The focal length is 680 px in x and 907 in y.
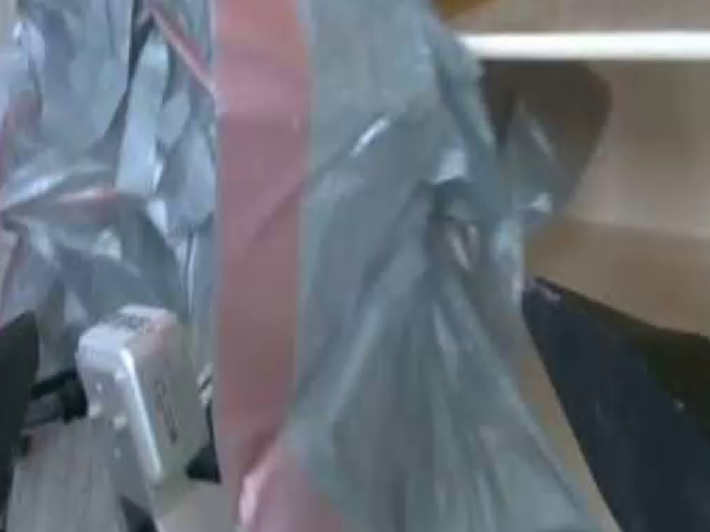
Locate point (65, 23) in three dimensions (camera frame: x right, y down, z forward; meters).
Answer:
(-0.413, -0.262, 0.918)

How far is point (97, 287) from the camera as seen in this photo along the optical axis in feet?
3.00

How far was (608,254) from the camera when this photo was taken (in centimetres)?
57.5

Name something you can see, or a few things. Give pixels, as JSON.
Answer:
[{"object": "rim band", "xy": [256, 174]}]

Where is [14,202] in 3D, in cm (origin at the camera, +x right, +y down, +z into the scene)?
(-44.7, -6.3, 83.6)

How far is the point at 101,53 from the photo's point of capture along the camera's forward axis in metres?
0.88

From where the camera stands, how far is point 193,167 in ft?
2.59

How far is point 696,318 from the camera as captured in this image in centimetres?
52.8

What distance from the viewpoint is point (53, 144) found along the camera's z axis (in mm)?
856

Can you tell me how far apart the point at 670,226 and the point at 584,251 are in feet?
0.20

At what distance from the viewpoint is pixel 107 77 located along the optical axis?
0.86 meters

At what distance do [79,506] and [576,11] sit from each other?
81.1cm

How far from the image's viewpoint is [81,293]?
2.960ft
